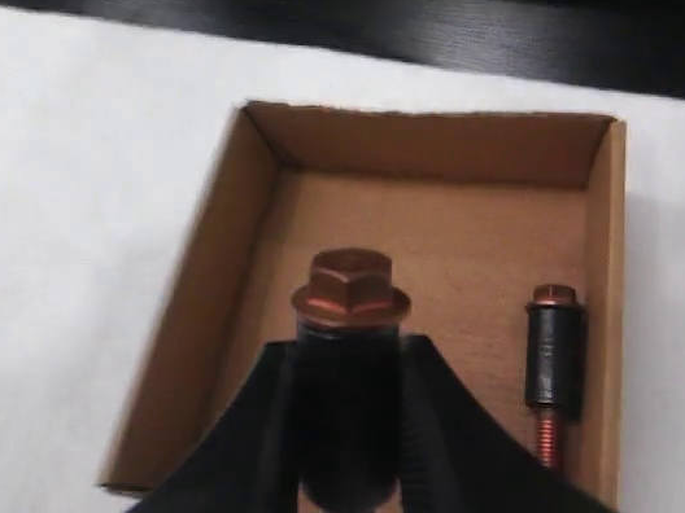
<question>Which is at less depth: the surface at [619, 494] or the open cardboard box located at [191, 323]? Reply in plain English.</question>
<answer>The surface at [619, 494] is closer.</answer>
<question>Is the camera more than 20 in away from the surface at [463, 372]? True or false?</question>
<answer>false</answer>
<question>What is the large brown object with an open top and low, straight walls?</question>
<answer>It is a cardboard box.</answer>
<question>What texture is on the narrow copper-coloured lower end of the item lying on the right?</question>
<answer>Screw threads</answer>
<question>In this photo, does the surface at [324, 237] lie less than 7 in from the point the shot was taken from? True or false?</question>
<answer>false</answer>
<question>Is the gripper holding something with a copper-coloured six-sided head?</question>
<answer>Yes, the gripper is holding something with a copper-coloured hex head.</answer>
